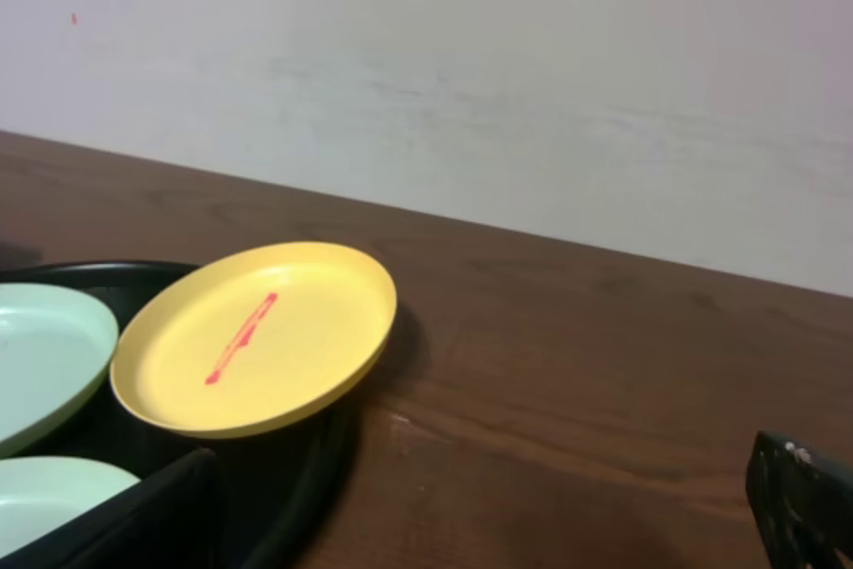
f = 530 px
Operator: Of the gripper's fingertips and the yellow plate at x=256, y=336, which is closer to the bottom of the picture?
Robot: the gripper's fingertips
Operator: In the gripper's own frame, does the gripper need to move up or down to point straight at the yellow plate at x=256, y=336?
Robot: down
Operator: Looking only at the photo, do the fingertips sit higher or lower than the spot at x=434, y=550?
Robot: higher
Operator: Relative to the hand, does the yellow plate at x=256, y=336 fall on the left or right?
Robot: left
